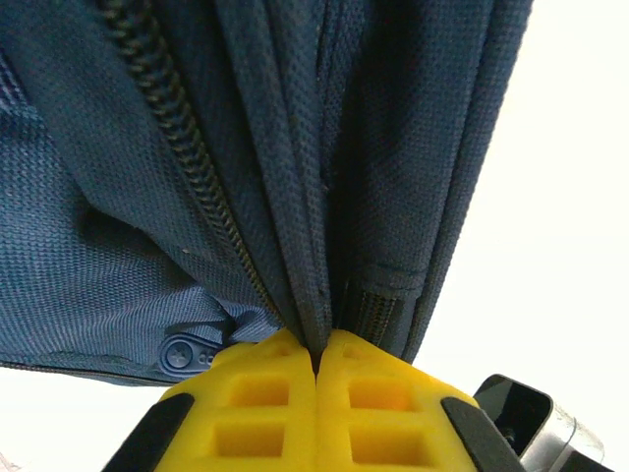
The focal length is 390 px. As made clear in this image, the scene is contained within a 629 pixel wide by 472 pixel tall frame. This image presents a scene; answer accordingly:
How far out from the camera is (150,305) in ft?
0.349

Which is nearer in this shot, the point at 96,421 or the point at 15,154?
the point at 15,154

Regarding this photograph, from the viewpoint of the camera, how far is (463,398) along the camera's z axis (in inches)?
2.49

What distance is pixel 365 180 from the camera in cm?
7.3

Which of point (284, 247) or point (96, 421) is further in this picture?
point (96, 421)

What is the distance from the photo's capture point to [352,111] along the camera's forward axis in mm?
69

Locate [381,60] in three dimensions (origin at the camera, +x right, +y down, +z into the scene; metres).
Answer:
(0.011, -0.028, 0.061)

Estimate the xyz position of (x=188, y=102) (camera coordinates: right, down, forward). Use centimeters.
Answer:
(-1.7, -1.8, 5.1)

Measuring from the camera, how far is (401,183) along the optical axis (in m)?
0.069

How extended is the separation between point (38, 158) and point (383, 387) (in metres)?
0.079

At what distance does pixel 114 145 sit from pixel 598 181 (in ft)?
1.658

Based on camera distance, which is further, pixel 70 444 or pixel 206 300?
pixel 70 444

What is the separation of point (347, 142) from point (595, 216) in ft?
1.556

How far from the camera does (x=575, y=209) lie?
0.432 meters

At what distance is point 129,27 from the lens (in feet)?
0.142

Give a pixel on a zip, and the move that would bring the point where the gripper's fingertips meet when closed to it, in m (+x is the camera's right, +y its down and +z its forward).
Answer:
(198, 162), offset (-0.018, -0.040, -0.039)

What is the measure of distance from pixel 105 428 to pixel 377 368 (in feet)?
1.045

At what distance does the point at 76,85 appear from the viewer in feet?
0.203
